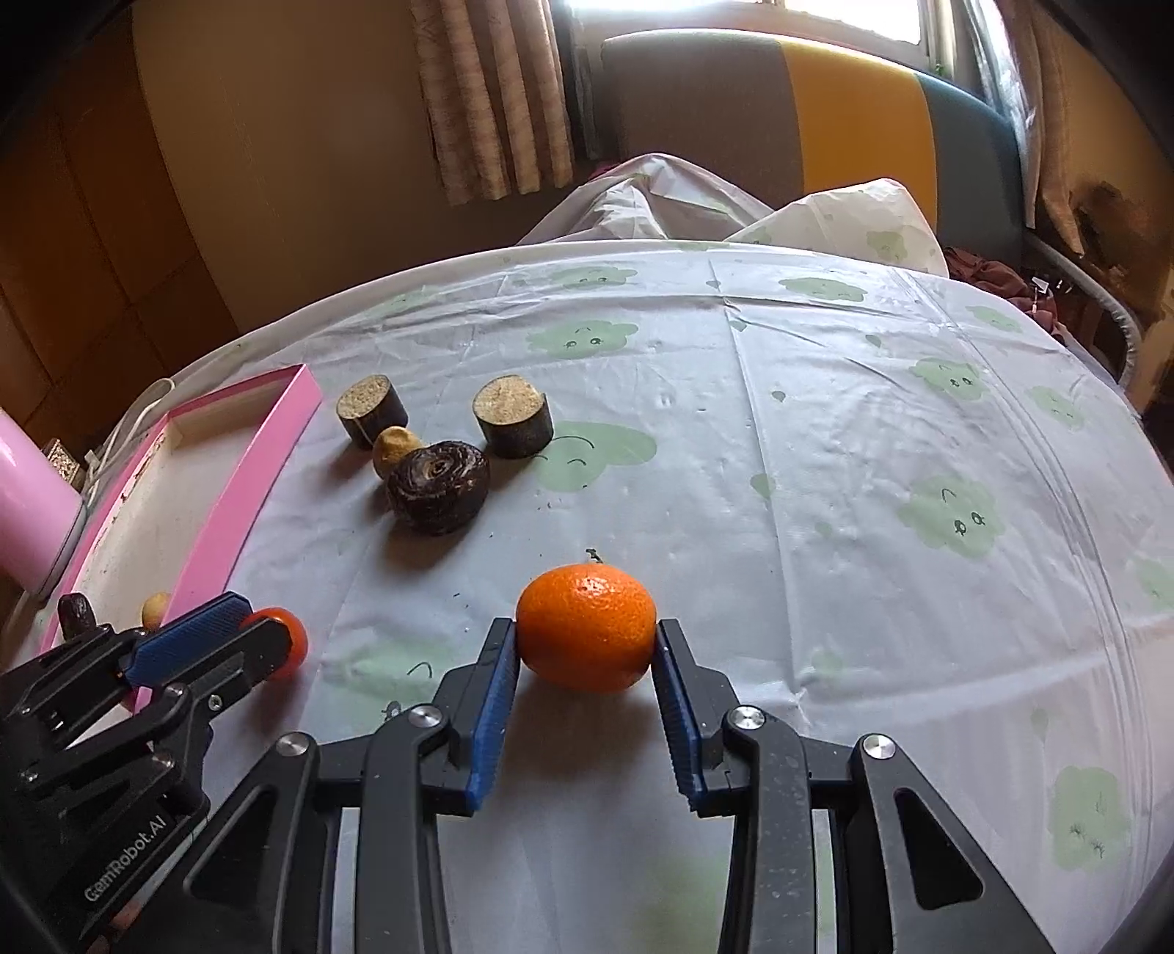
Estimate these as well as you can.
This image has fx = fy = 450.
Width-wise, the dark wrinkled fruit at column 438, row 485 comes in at 4.2cm.
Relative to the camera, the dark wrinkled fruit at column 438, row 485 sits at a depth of 17.1cm.
